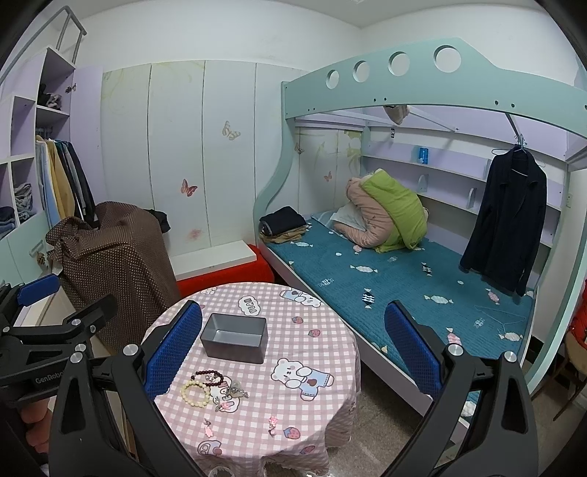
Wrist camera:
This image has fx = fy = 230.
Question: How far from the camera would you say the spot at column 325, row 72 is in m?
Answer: 1.059 m

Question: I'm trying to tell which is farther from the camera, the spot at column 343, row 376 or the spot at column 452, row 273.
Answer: the spot at column 452, row 273

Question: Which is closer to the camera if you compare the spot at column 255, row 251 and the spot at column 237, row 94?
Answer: the spot at column 237, row 94

